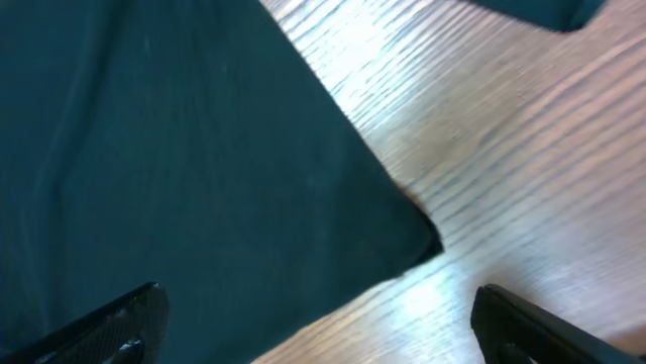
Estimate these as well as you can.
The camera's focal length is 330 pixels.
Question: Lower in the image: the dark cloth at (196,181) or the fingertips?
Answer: the fingertips

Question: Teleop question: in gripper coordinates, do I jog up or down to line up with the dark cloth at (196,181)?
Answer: down

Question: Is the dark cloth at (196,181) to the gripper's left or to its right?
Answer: left

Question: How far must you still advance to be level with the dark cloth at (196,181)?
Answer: 19.1cm

